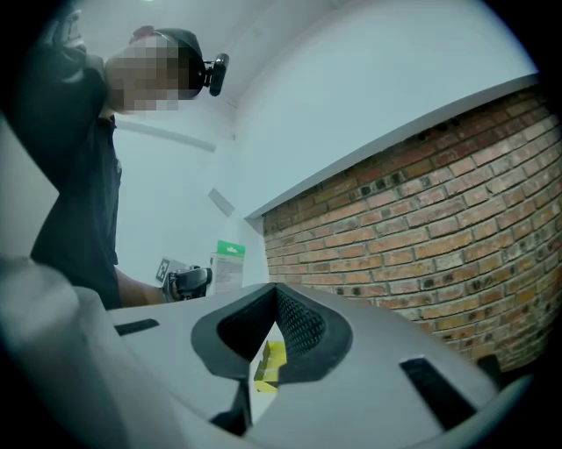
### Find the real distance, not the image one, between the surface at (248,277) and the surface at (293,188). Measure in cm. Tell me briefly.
Estimated: 65.3 cm.

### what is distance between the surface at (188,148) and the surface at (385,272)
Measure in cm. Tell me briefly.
158.0 cm

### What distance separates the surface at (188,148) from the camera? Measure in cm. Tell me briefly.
95.6 cm, roughly.

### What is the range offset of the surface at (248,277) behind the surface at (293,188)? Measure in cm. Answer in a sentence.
I'd say 20.8 cm.

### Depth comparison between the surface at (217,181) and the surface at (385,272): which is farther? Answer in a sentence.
I think the surface at (217,181).

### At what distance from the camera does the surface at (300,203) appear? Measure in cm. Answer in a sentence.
I'd estimate 77.4 cm.

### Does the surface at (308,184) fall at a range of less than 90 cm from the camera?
Yes

